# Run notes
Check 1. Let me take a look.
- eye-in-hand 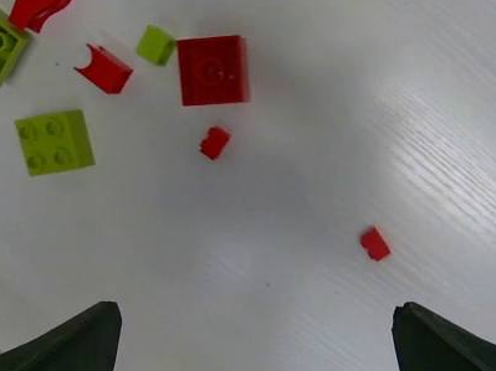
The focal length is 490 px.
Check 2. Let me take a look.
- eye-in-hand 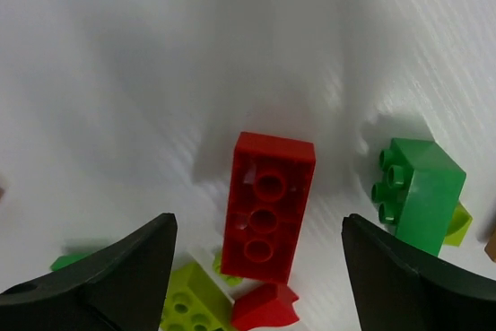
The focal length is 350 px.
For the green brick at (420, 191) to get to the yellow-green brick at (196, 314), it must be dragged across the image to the left.
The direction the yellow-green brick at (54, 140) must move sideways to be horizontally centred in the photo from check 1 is right.
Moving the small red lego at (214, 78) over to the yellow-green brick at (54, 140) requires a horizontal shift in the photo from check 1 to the left.
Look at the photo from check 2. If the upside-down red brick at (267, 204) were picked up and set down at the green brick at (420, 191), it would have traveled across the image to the right.
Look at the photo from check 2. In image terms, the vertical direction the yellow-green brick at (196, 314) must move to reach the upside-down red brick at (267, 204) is up.
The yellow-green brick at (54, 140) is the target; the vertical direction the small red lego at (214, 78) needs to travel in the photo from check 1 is down.
